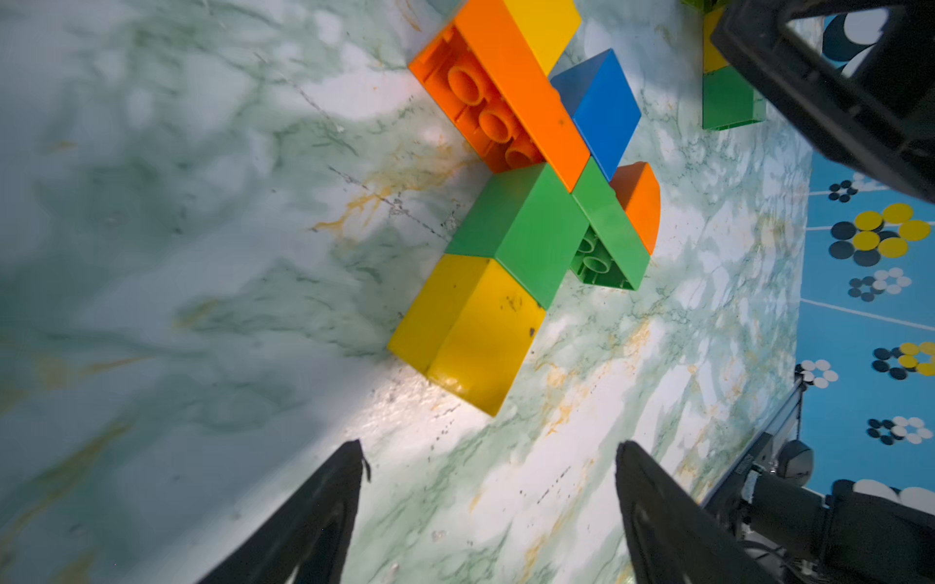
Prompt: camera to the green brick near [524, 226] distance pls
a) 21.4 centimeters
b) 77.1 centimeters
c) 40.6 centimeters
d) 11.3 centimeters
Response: d

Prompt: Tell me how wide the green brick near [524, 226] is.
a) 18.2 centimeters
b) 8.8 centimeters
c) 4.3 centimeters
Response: c

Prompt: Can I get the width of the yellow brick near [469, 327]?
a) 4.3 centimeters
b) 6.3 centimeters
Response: a

